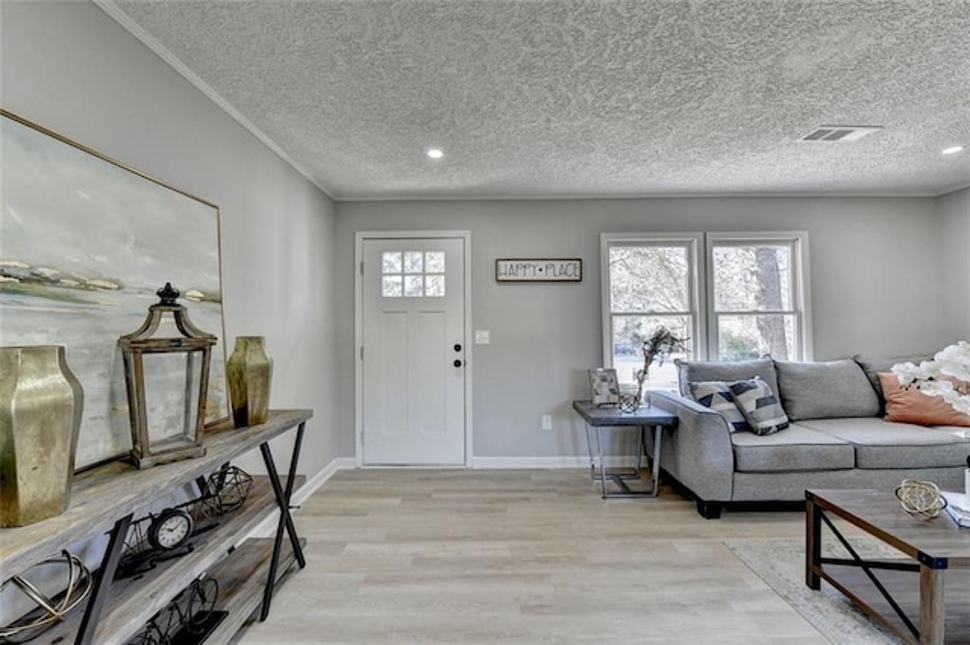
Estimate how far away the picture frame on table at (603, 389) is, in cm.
358.6
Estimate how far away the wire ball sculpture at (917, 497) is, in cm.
184.2
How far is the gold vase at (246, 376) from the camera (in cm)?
188.7
